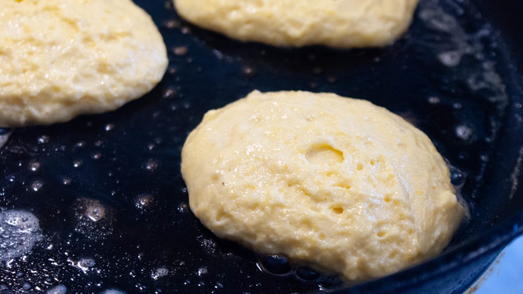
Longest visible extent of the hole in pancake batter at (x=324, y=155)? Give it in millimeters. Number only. 12
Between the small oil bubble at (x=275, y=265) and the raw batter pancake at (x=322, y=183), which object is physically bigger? raw batter pancake
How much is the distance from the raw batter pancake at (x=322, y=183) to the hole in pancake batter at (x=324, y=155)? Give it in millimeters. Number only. 13
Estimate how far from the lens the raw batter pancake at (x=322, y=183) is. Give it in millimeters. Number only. 246
